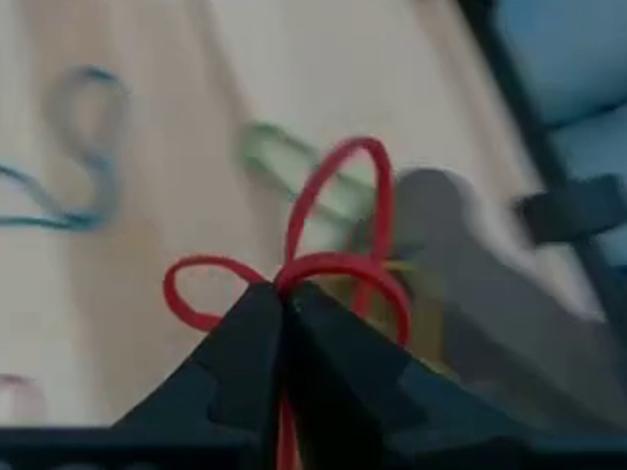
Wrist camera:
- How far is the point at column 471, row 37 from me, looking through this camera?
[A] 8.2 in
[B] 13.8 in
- B
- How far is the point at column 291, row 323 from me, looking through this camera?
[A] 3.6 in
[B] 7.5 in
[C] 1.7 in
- A
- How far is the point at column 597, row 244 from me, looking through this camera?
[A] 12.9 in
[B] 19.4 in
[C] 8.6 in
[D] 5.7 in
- A
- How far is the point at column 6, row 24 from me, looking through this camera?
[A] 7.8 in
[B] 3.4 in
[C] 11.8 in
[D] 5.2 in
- C
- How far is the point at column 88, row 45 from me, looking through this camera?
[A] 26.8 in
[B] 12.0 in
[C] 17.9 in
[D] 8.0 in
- B
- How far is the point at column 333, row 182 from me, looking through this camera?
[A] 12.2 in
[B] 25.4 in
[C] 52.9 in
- A
